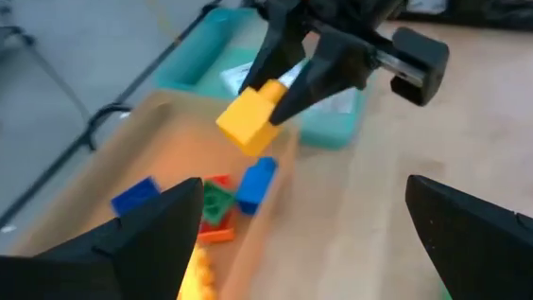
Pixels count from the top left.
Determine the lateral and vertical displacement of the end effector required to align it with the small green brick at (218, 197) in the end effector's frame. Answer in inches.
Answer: Go 2.5 inches left and 3.9 inches down.
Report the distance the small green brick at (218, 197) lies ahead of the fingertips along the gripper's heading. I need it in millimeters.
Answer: 151 millimeters more.
